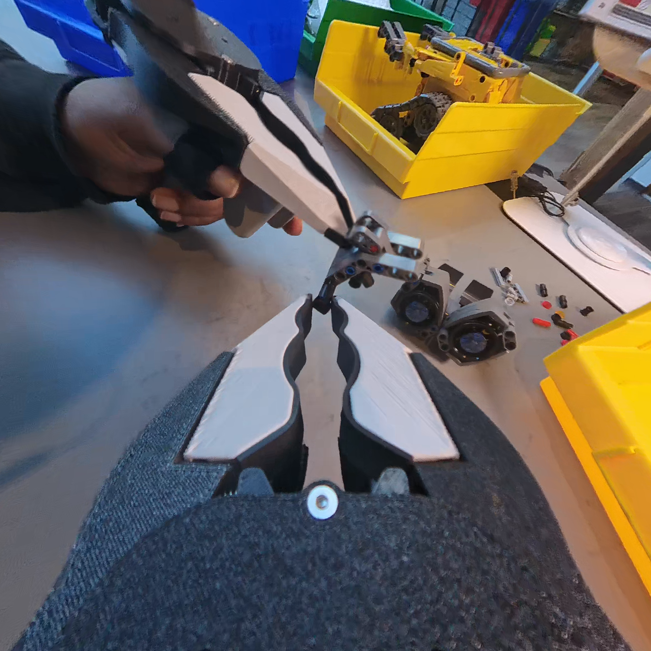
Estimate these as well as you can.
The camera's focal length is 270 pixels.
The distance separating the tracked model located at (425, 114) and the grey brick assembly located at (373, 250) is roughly 30.8 centimeters.
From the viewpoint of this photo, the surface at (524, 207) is 37.7 centimeters away.
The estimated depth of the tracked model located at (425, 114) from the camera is 32.6 centimeters.
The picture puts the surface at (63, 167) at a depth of 18.6 centimeters.
